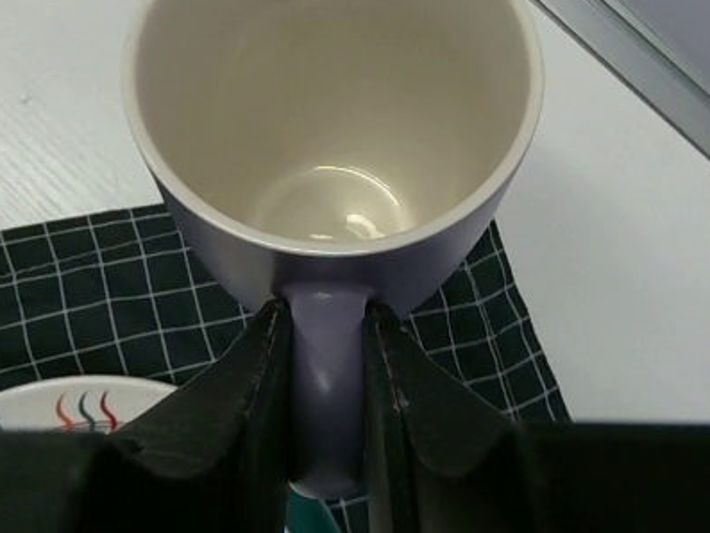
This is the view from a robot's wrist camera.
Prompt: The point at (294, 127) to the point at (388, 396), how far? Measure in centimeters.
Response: 11 centimeters

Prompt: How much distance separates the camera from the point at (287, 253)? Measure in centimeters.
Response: 12 centimeters

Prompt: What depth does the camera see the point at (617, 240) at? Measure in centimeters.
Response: 34 centimeters

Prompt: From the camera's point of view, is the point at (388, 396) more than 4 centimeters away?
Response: Yep

